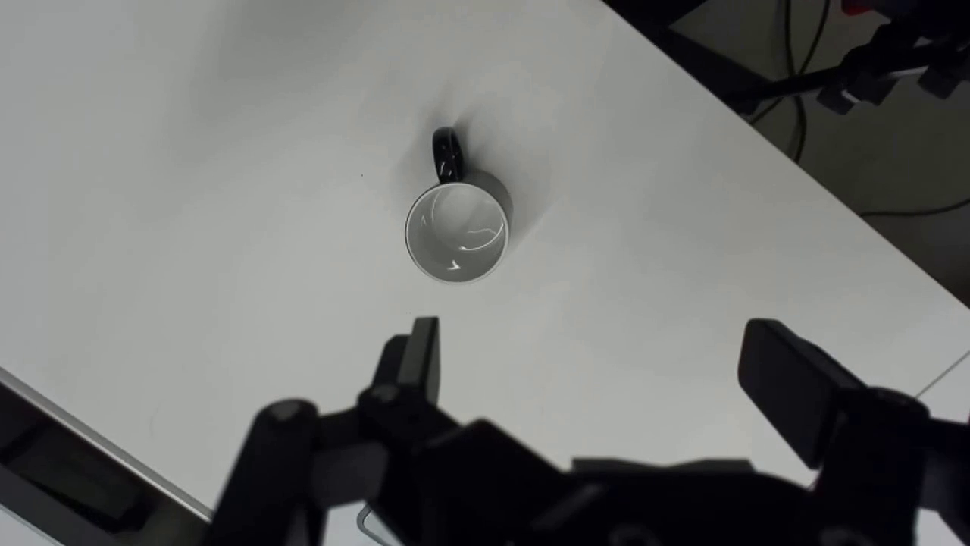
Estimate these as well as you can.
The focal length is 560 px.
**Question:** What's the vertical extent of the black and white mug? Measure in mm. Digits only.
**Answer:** 100

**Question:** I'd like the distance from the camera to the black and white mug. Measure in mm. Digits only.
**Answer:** 505

